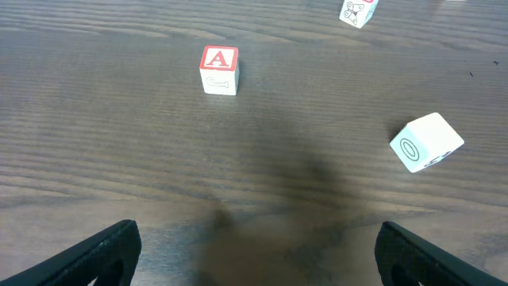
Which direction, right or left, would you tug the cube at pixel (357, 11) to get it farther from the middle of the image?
Right.
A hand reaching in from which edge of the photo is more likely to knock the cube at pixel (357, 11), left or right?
Right.
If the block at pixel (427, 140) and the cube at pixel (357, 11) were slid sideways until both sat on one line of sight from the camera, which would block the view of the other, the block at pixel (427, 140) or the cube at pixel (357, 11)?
The block.
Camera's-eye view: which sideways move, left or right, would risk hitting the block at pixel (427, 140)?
Right.
